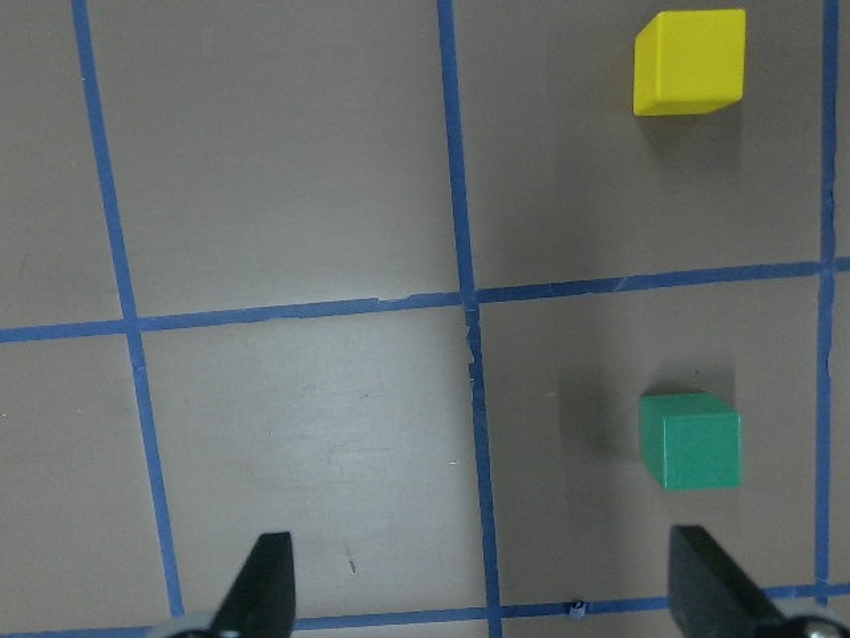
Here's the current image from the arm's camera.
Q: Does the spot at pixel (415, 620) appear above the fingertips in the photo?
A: no
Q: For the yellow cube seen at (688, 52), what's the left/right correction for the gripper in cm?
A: right 13.4cm
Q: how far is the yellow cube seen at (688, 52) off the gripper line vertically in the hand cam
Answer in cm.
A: up 18.8cm
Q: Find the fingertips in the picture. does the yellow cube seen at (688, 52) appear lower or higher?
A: higher
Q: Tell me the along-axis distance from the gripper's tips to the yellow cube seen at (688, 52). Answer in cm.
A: 21.4cm
